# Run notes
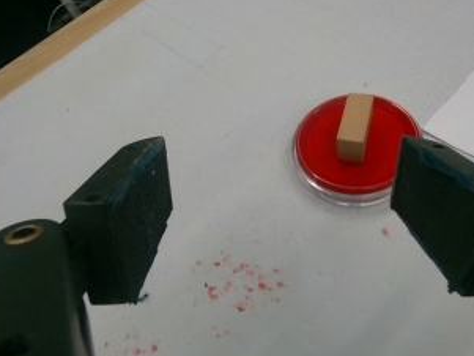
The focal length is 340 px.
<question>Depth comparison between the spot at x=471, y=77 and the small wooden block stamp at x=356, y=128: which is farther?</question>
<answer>spot at x=471, y=77</answer>
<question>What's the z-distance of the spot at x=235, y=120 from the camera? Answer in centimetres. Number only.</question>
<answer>26</answer>
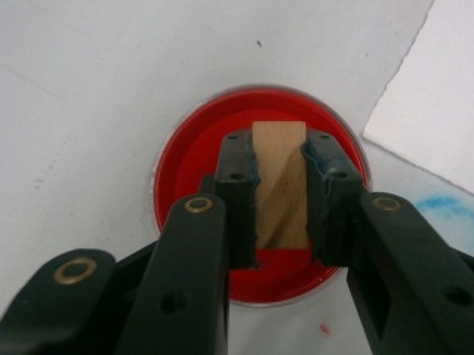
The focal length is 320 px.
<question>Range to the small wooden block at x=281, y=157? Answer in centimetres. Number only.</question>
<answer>10</answer>
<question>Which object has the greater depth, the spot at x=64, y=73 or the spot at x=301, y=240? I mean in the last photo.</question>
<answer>spot at x=64, y=73</answer>
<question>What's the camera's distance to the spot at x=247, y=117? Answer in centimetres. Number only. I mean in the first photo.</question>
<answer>26</answer>
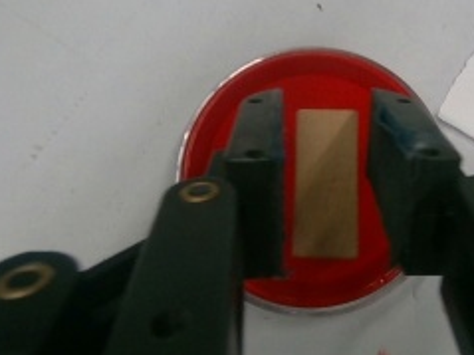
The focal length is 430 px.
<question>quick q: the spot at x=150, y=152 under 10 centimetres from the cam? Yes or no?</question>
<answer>No.</answer>
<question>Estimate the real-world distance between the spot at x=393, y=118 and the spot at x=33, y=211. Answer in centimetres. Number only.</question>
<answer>12</answer>
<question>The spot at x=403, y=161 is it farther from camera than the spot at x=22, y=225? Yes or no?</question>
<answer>No.</answer>
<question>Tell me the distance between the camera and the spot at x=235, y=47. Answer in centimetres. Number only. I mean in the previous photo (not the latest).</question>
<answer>13</answer>
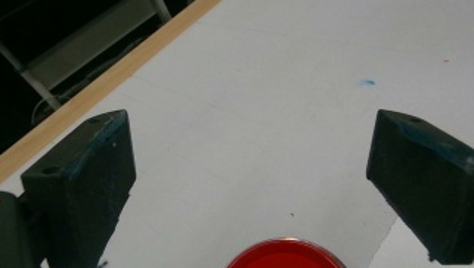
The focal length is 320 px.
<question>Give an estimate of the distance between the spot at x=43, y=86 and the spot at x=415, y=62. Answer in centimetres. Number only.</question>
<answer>163</answer>
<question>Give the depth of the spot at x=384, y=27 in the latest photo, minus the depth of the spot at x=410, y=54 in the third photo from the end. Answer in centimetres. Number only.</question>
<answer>18</answer>
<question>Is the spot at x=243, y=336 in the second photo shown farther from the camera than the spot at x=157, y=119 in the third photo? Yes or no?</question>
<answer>No.</answer>
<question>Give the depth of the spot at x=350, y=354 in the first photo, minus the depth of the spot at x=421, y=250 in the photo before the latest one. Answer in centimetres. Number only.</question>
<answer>8</answer>
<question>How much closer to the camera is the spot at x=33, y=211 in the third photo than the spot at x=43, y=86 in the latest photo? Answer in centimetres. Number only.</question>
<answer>134</answer>
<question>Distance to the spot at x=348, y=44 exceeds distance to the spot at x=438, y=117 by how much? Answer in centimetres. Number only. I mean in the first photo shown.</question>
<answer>6</answer>
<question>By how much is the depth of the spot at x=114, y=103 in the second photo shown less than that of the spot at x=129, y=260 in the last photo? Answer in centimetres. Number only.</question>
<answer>8</answer>
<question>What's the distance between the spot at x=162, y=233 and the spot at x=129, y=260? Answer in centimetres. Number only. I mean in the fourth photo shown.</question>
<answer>3</answer>
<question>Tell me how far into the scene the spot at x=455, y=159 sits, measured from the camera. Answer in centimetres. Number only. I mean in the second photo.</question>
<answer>12</answer>
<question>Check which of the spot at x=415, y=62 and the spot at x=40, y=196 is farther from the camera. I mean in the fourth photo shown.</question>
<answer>spot at x=415, y=62</answer>
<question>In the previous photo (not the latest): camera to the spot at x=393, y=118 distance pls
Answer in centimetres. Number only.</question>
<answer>9</answer>
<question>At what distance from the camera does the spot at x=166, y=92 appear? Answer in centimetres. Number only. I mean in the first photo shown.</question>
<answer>30</answer>
